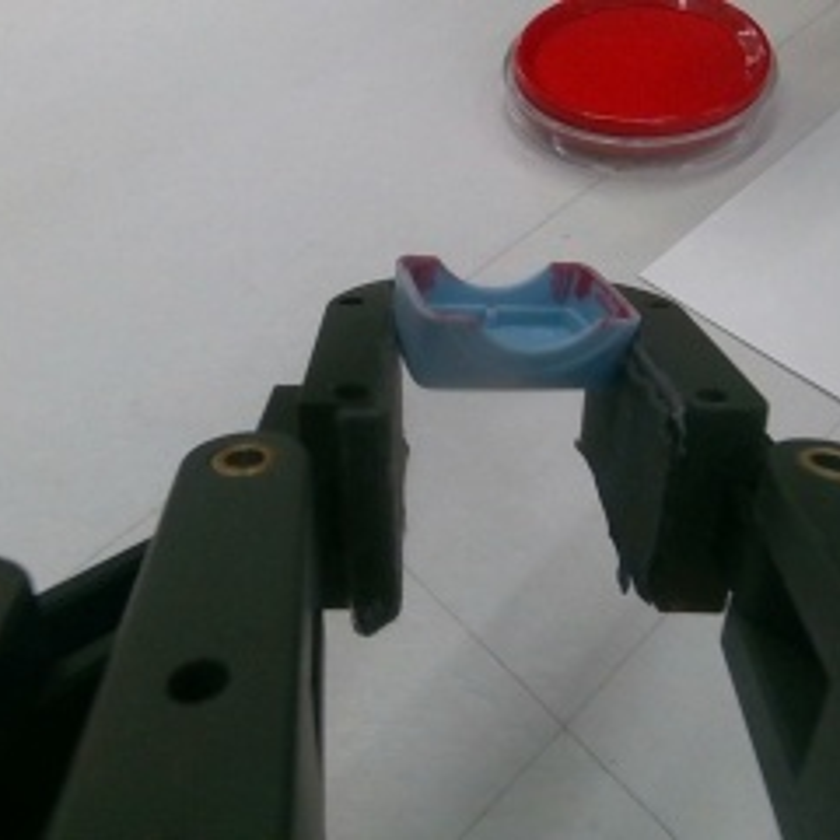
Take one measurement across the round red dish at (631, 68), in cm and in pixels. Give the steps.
Real size ≈ 7.4 cm
Edge pixels: (512, 70), (771, 70)
Apparent size = 771 − 512 = 259 px
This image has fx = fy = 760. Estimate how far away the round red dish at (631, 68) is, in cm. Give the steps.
Depth = focal length × real size ÷ apparent size = 760 × 7.4 ÷ 259 = 21.7 cm
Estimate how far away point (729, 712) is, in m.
0.13
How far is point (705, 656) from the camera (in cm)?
13.9
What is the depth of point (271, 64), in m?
0.27
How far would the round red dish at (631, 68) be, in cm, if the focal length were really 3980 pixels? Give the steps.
Depth = focal length × real size ÷ apparent size = 3980 × 7.4 ÷ 259 = 113.7 cm
